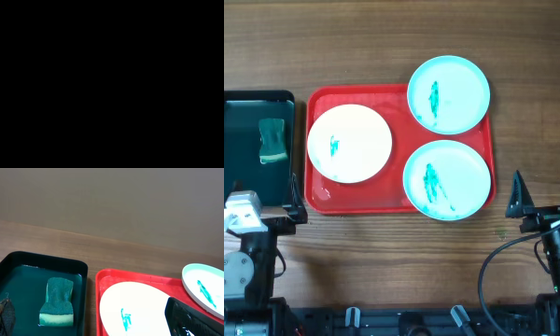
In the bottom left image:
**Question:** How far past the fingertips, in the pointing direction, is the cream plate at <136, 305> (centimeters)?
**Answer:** Around 16.9 centimeters to go.

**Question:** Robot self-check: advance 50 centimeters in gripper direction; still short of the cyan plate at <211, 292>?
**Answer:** no

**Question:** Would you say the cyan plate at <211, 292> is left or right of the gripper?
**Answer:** The cyan plate at <211, 292>? right.

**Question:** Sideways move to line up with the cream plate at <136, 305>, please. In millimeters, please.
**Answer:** 100 millimeters to the right.

